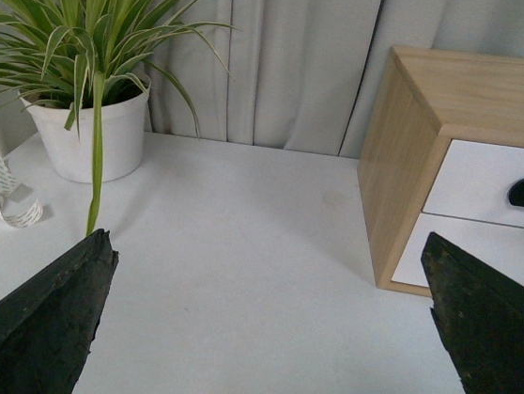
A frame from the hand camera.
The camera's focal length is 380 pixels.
Tell me the sideways offset of the drawer at 483,182 relative to the end effector.
I'd say 0.218 m to the right.
0.1 m forward along the gripper axis — would that still leave it short of the drawer at 483,182? Reply YES or NO.
YES
